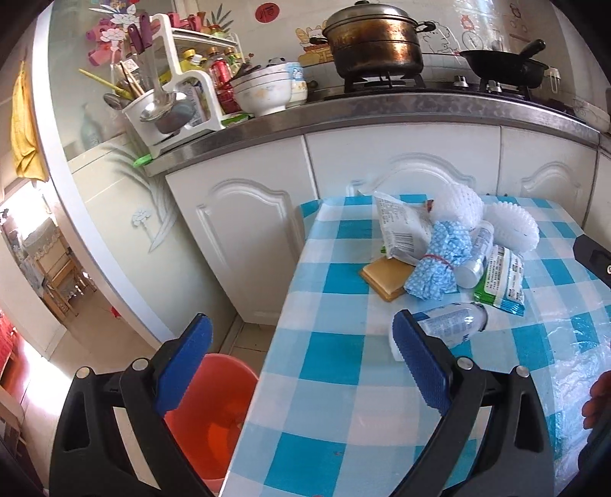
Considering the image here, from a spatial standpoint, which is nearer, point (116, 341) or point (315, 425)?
point (315, 425)

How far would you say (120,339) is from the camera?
110.0cm

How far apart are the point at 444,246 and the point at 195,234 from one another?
64.2 centimetres

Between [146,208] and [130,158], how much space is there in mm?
162

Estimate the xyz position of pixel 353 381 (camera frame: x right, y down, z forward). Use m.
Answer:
(0.046, 0.119, 0.184)

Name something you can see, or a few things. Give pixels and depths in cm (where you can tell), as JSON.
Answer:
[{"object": "tan flat box", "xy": [387, 277], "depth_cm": 26.5}, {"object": "pot", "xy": [375, 42]}, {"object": "fallen bottle", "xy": [454, 325], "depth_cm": 16.1}, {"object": "utensil rack", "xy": [143, 127], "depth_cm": 39.5}, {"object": "wok", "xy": [507, 65]}, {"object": "orange bin", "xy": [214, 417], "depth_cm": 37.0}]

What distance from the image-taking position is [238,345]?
0.913m

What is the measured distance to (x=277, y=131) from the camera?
1.316 feet

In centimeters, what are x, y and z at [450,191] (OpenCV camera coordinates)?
(21.3, -8.3, 28.0)

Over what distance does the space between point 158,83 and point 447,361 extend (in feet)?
1.976

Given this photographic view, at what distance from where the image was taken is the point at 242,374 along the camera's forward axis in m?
0.323

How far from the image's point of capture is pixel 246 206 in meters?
0.548

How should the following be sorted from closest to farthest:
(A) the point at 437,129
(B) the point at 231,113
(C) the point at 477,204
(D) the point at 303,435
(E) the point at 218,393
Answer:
(D) the point at 303,435
(C) the point at 477,204
(A) the point at 437,129
(E) the point at 218,393
(B) the point at 231,113

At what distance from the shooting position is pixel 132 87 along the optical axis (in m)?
0.305

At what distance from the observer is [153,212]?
59.9cm

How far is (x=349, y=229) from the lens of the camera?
14.87 inches

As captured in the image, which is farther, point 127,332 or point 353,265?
point 127,332

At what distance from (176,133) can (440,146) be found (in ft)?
1.894
